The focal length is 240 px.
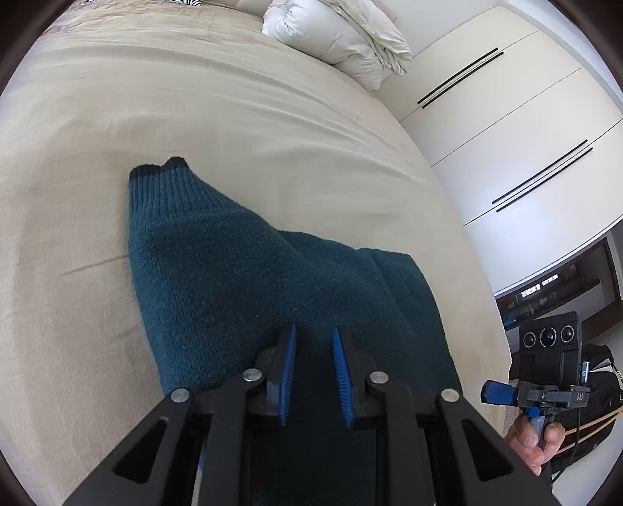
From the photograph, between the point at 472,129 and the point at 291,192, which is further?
the point at 472,129

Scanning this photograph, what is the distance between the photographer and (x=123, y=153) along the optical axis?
0.117 meters

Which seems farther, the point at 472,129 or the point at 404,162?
the point at 472,129

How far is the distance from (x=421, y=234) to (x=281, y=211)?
31.4cm

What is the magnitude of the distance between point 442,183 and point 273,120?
181.4cm

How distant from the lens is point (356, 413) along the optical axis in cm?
6.2

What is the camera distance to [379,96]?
185.2cm

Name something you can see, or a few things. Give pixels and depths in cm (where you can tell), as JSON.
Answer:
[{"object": "white duvet", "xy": [334, 35]}, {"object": "dark cuff", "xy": [158, 170], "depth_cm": 11.5}, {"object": "beige bed sheet", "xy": [194, 97], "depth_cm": 18.8}, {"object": "teal knitted sweater", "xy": [241, 280], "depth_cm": 11.1}]

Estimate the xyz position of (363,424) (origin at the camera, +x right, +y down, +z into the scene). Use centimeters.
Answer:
(1.6, 4.8, 6.2)

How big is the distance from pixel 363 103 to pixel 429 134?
138.8 centimetres

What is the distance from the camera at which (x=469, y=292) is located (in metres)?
0.497

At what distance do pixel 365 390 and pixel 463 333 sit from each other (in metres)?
0.420

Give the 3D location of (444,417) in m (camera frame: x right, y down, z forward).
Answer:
(0.040, 0.044, 0.053)

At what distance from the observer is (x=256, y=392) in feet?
0.229

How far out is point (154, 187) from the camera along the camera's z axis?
4.25 inches

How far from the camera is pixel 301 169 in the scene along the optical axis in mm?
248

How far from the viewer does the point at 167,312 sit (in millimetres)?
87

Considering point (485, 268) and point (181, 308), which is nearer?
point (181, 308)
